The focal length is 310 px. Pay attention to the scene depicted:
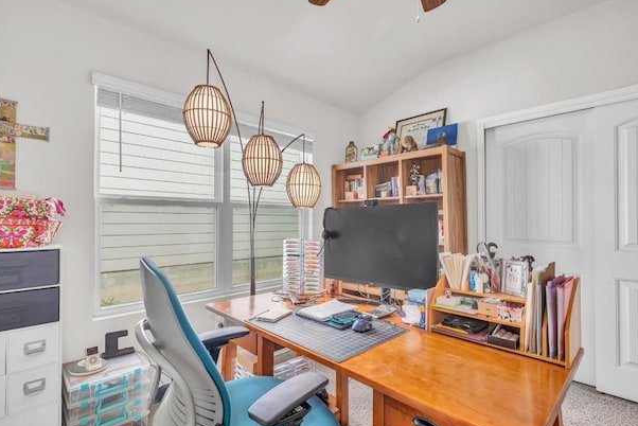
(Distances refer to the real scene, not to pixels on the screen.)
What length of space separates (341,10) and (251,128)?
45.1 inches

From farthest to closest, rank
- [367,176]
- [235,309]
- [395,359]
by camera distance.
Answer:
[367,176], [235,309], [395,359]

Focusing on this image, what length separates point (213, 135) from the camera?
1.50m

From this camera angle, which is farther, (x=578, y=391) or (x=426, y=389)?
(x=578, y=391)

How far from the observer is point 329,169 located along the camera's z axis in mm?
3364

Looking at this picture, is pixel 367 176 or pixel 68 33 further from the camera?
pixel 367 176

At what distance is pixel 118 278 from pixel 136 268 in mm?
117

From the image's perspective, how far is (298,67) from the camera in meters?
2.73

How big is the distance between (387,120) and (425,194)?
3.50 feet

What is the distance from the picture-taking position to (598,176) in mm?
2228

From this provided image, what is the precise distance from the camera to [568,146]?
93.6 inches

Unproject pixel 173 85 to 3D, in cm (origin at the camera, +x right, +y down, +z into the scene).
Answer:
(-104, -91, 225)

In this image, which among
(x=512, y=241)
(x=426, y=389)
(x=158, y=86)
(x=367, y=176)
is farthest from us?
(x=367, y=176)

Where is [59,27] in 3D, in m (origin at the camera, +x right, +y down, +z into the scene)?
(-1.50, -1.08, 1.82)

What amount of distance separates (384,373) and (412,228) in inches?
29.9

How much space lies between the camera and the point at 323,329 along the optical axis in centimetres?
141

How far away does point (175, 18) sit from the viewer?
6.73ft

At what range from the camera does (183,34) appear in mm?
2187

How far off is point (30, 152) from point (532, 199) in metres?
3.40

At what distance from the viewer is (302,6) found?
2.16 meters

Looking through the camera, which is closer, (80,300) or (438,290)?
(438,290)

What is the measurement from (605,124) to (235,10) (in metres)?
2.64

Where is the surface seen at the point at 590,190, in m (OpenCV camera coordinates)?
(1.96, -0.16, 2.27)
